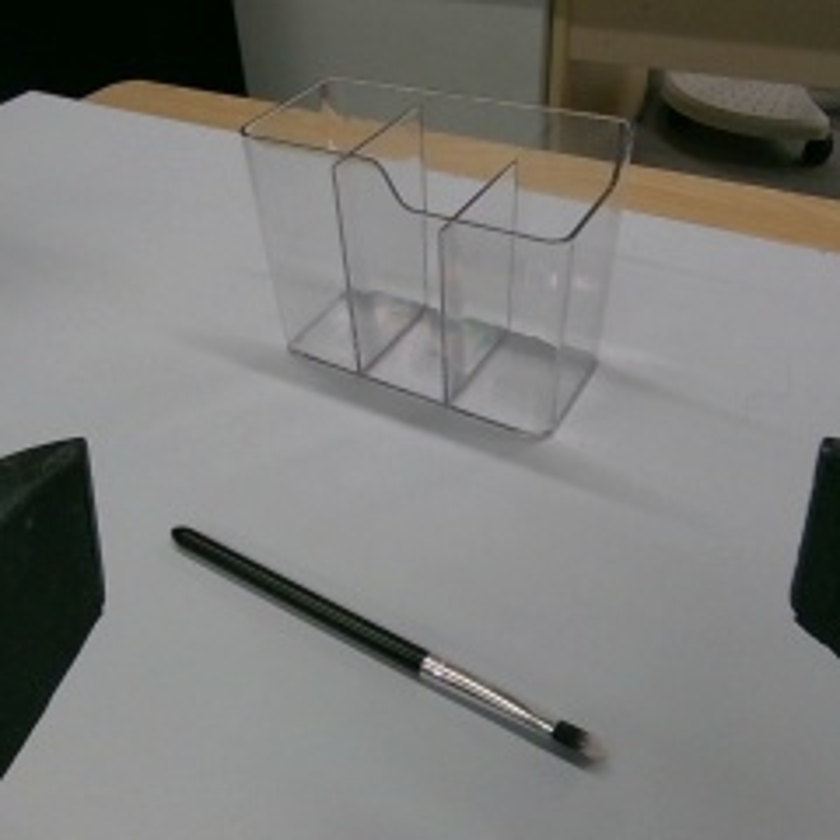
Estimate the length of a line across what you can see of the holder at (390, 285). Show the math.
Real span ≈ 11.2 cm
Edges: (400, 385), (443, 94)
Span in the image = √((443 - 400)² + (385 - 94)²) = 294 px
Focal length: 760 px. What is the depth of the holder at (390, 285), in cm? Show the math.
Depth = focal length · real span / span in the image = 760 · 11.2 / 294 = 29.0 cm
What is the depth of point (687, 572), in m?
0.240
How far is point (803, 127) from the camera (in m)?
1.597
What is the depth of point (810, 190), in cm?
156.8
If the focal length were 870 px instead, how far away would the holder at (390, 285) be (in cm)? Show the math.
Depth = focal length · real span / span in the image = 870 · 11.2 / 294 = 33.1 cm
